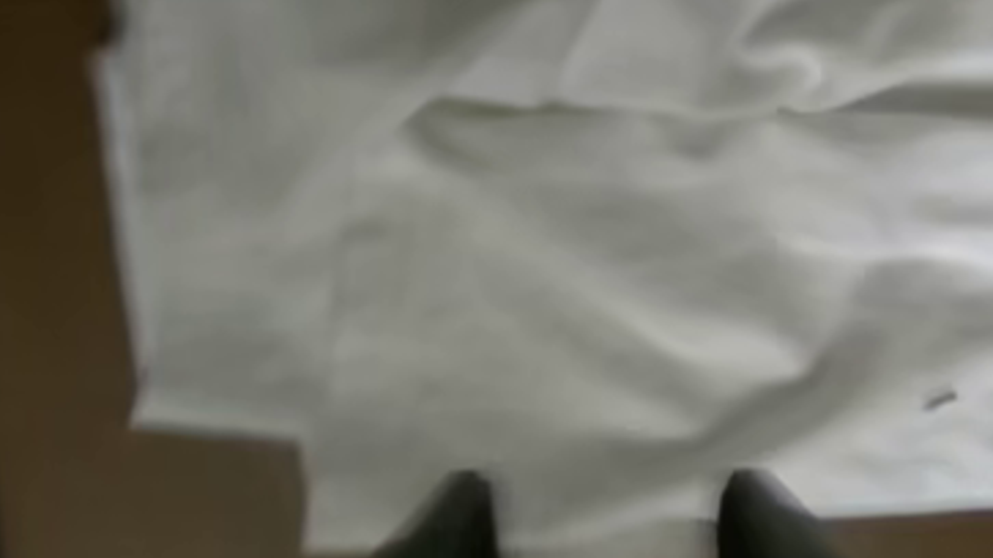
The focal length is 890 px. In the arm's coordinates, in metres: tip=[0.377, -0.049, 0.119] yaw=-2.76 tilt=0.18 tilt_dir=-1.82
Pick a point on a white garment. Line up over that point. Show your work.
White garment: at (786, 88)
Going straight down, the gripper lands at: (549, 179)
Offset right in the image ≈ 0.056 m
Offset up in the image ≈ 0.022 m
Image right, in the arm's axes = (cos(yaw), sin(yaw)) = (cos(-2.76), sin(-2.76)) = (-0.928, -0.372)
Image up, in the arm's axes = (-sin(yaw), cos(yaw)) = (0.372, -0.928)
Move = offset right × image right + offset up × image up = 0.056 × (-0.928, -0.372) + 0.022 × (0.372, -0.928) = (-0.044, -0.041) m
Goal = tip + move = (0.377, -0.049) + (-0.044, -0.041) = (0.333, -0.090) m
Distance to move = √((-0.044)² + (-0.041)²) = 0.060 m
Lined up before moving (within 0.02 m)? 0.060 ≥ 0.02, so no
